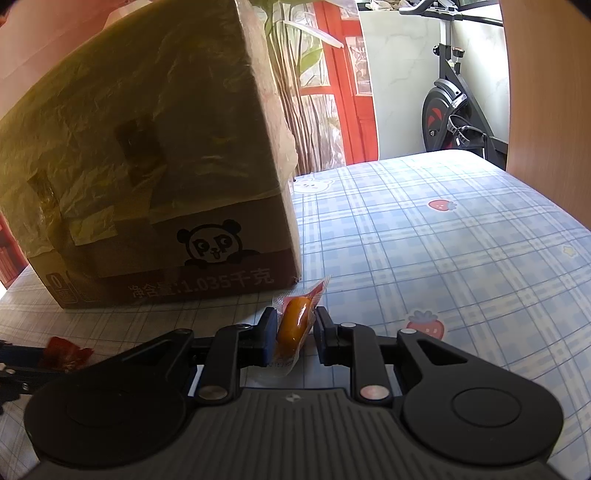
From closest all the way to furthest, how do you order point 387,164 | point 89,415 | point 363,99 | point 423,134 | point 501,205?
point 89,415 → point 501,205 → point 387,164 → point 363,99 → point 423,134

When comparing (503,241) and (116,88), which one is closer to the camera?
(116,88)

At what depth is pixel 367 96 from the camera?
0.55 metres

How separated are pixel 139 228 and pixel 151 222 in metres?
0.01

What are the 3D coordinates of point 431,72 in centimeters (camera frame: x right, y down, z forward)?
(77.2, -94.8, 115.2)

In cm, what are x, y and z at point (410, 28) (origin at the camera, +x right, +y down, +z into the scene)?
(64.6, -116.9, 103.6)

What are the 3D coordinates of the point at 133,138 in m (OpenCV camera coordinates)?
(-0.092, -0.062, 0.132)

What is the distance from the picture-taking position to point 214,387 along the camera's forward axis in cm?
5.8

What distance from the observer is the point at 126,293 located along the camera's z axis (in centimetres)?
20.4

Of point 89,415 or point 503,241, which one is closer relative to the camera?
point 89,415

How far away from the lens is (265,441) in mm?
41

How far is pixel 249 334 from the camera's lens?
0.301ft

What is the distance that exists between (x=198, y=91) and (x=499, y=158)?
3.241 feet

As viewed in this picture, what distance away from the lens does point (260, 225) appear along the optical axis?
0.17 metres

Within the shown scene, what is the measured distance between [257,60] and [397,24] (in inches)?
60.36

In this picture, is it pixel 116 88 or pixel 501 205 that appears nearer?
pixel 116 88

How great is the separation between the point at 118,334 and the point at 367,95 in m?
0.64

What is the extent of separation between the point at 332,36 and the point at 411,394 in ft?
2.08

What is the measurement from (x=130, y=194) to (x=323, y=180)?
26.4 centimetres

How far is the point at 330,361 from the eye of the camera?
0.291 ft

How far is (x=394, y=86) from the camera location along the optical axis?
49.15 inches

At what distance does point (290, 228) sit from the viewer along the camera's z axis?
0.589 feet

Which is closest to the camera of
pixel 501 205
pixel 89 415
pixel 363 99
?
pixel 89 415
